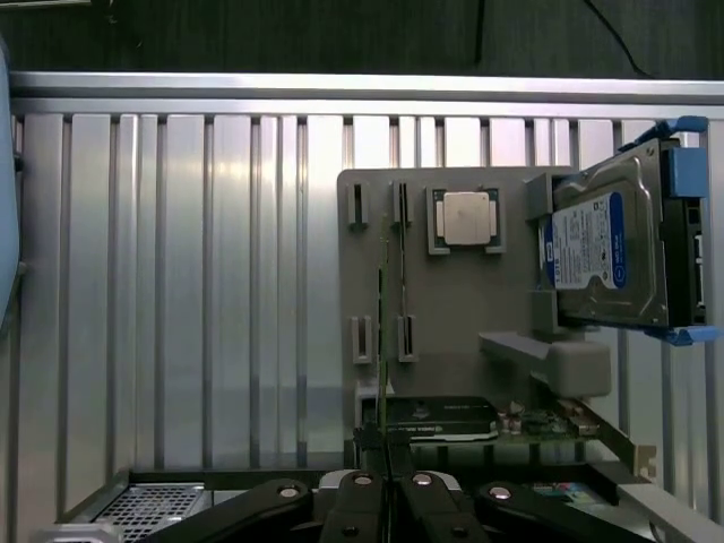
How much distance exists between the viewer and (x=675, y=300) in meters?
0.230

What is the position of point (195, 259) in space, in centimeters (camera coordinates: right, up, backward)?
(-14.0, 1.4, -37.5)

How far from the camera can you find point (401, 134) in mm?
387

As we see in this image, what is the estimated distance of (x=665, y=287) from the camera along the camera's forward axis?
231 millimetres

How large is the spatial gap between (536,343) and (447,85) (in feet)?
0.760

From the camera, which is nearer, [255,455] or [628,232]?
[628,232]

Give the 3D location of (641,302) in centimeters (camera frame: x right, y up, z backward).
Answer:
(15.7, -1.4, -24.7)

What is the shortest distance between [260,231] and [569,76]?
4.154 feet

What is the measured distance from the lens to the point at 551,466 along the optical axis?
1.195 ft

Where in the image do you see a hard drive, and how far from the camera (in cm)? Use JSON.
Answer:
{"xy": [600, 256], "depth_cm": 28.5}

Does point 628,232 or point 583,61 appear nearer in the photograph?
point 628,232

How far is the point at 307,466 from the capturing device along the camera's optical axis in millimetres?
373

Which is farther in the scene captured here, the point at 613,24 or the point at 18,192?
the point at 613,24

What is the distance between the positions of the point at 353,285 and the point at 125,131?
0.769ft

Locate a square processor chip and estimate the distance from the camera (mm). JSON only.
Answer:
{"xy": [465, 218], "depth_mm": 363}

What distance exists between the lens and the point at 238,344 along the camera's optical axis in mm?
374

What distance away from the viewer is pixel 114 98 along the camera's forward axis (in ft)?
1.241

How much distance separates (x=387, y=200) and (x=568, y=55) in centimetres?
123.3

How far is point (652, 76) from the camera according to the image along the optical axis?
130.3 centimetres
